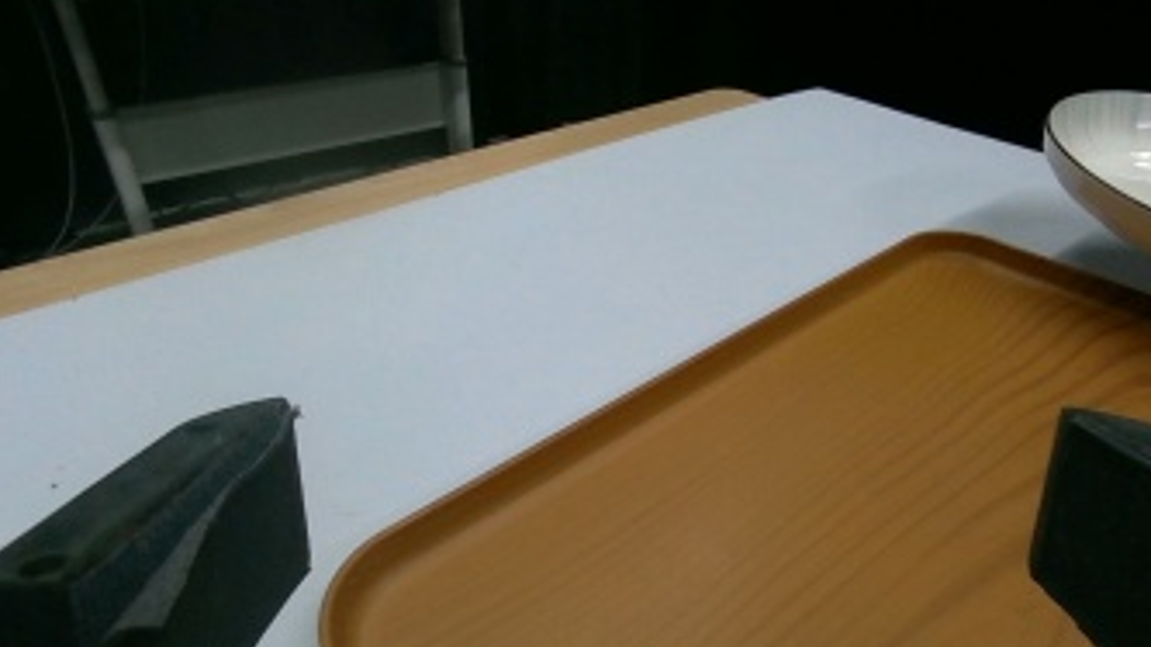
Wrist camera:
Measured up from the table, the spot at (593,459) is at 0.00 m.
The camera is 0.19 m above the table.
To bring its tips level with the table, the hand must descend 0.11 m.
